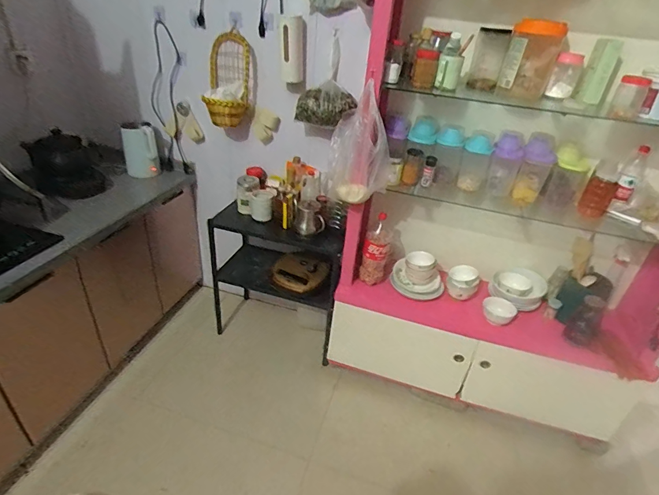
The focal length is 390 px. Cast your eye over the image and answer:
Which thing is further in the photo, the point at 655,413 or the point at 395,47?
the point at 655,413

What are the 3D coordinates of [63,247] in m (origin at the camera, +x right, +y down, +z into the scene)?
(-0.830, 0.001, 1.207)

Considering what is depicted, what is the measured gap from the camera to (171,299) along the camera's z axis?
1.942 m

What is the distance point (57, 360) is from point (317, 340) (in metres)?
1.066

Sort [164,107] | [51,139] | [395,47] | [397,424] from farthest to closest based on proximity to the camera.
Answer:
[164,107], [397,424], [51,139], [395,47]

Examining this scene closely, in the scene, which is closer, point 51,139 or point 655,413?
point 51,139

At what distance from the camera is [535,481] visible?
145.3 cm

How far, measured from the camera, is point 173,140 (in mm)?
1815

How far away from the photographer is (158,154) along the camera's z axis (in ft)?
5.765

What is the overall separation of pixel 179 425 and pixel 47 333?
0.546 m

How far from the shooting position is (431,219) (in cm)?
165.6

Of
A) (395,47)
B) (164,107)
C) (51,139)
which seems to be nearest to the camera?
(395,47)

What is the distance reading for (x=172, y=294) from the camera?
1.955m

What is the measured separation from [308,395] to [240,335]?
46.1cm

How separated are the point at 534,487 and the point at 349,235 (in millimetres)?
1162

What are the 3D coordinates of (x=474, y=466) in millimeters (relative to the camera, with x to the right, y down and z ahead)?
(567, 856, 1512)

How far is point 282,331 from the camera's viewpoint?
1.977 metres

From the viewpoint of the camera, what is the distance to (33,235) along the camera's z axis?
3.792ft

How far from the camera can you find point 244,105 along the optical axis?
1.629 m

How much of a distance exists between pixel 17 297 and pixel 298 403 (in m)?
1.199

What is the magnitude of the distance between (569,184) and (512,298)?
18.15 inches

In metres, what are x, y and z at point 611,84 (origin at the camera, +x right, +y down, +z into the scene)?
(0.864, -0.499, 1.182)

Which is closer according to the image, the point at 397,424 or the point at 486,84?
the point at 486,84
